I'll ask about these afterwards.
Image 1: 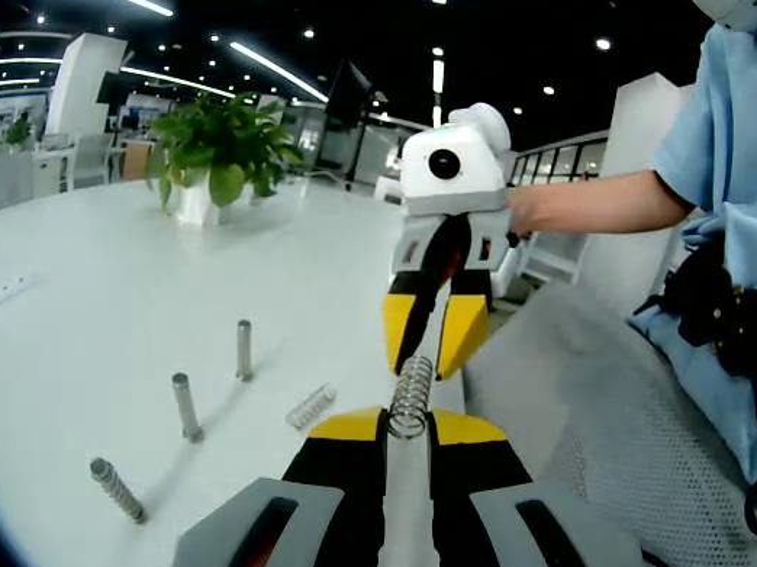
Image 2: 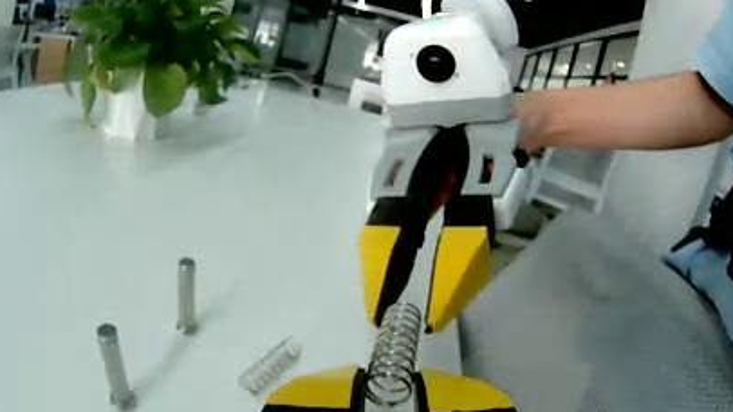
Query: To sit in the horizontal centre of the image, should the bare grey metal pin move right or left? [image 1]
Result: Right
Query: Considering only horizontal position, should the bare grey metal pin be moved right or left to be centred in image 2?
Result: Right
